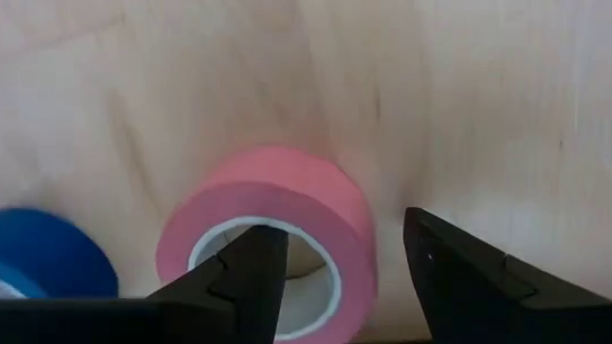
Along where the gripper points, the separation between its tips and the blue tape @ (21, 246) is 0.9 centimeters.
To line the gripper up with the blue tape @ (21, 246), it needs to move 10.9 centimeters left.
In the tool frame, the blue tape @ (21, 246)'s up/down displacement from the approach line is 1.5 centimeters down.
